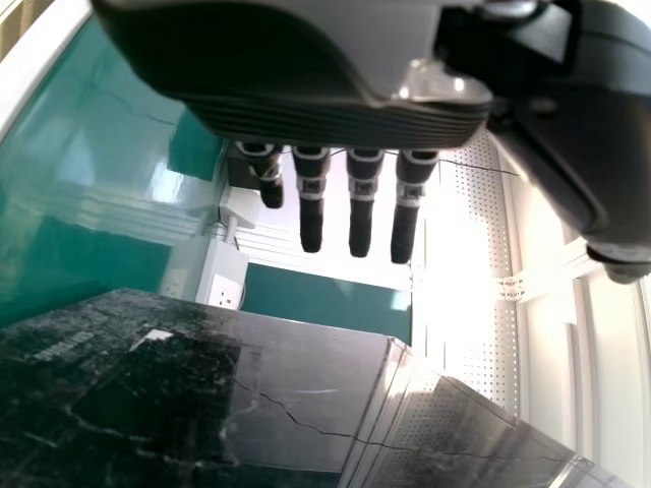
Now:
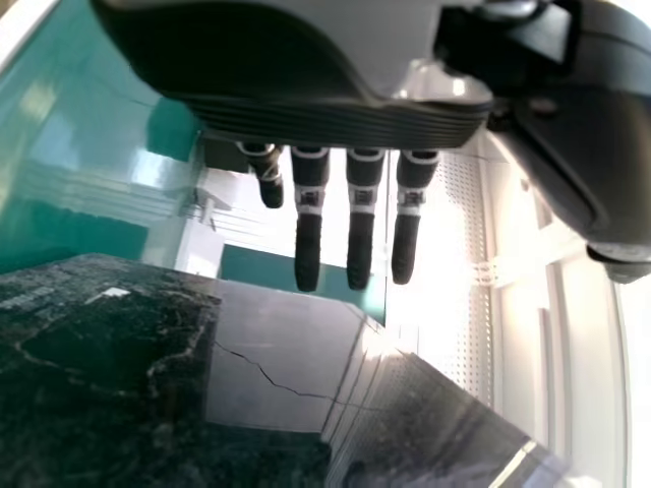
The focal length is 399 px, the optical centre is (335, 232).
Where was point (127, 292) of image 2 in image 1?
[170, 334]
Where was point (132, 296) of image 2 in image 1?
[177, 339]
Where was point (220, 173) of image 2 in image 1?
[243, 192]
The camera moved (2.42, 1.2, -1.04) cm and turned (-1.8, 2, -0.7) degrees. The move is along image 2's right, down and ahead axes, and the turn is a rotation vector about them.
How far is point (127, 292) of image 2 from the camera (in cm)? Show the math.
In image 1: (170, 334)
Lens distortion: too large to triangulate
Depth by eye ≈ 21.8 cm
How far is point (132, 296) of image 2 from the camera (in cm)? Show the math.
In image 1: (177, 339)
Lens distortion: too large to triangulate
Depth by eye ≈ 21.5 cm
